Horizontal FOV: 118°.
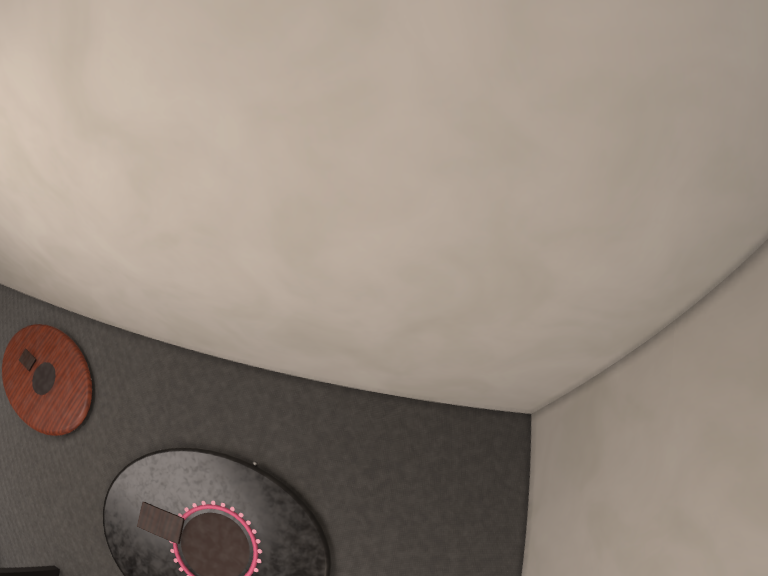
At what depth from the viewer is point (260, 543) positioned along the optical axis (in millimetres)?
1252

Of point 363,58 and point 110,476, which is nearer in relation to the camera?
point 363,58

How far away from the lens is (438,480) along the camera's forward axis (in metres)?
1.547

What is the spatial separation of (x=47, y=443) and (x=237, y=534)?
3.948ft

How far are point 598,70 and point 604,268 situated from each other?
0.500 m

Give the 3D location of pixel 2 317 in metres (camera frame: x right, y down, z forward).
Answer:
(-2.618, 0.202, 1.575)

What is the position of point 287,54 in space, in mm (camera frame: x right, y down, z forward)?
(-151, -365, 489)

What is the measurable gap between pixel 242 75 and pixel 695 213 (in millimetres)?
923

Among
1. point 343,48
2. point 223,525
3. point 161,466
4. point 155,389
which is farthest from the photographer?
point 155,389

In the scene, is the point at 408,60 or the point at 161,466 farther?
the point at 161,466

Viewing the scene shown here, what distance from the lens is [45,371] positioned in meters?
1.440

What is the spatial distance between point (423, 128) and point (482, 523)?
1660 mm

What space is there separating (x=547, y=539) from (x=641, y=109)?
5.272ft

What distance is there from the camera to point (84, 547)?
1060 millimetres

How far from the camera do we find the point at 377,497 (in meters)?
1.477

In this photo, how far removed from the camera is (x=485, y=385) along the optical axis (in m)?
1.491

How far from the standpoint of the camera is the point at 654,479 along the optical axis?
31.54 inches

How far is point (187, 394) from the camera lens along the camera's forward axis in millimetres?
1605

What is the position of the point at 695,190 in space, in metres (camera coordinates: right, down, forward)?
(0.621, -0.194, 0.539)

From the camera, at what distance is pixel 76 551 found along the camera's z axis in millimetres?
1033

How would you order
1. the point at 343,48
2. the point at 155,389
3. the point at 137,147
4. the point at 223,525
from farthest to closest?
the point at 155,389, the point at 223,525, the point at 137,147, the point at 343,48

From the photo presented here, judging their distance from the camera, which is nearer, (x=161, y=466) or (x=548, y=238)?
(x=548, y=238)

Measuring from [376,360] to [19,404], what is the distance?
2.073 meters
